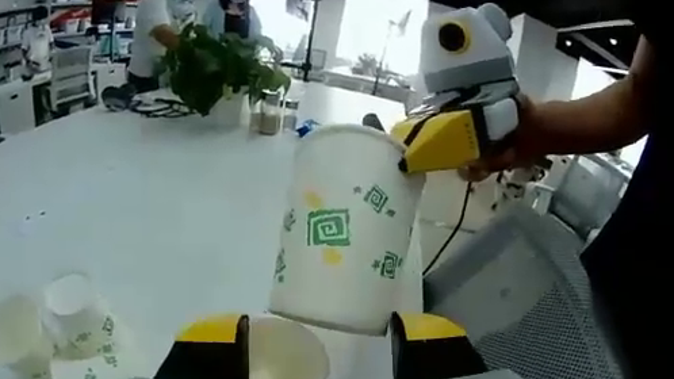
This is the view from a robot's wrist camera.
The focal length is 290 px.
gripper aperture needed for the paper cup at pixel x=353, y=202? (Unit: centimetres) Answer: about 5.6 centimetres
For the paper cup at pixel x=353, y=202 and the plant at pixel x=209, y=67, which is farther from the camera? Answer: the plant
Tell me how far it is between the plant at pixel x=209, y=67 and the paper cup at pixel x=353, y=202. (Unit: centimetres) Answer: about 66.2 centimetres
